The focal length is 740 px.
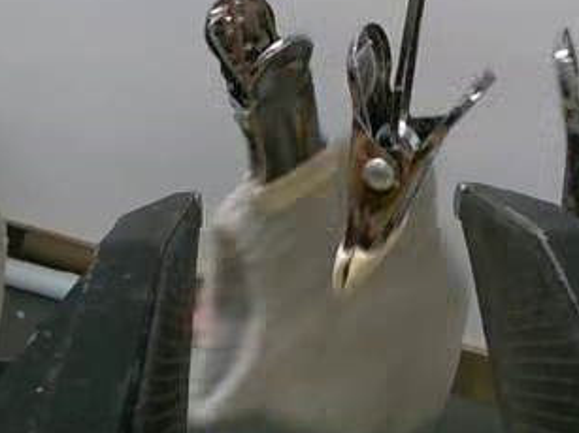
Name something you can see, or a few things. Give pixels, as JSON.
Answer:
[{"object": "grey sock", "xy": [323, 309]}]

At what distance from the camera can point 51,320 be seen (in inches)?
2.91

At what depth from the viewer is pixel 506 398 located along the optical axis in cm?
9.3

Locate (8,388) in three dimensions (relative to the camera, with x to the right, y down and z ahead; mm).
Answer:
(-25, 15, 67)

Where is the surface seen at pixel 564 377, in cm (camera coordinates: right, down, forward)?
(2.7, 1.6, 7.5)

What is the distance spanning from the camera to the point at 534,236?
3.26 inches

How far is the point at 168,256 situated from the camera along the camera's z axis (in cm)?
8.2

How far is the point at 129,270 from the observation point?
0.079 meters

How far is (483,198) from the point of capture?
10.2 centimetres

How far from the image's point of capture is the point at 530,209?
0.091 m

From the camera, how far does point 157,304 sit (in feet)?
0.248
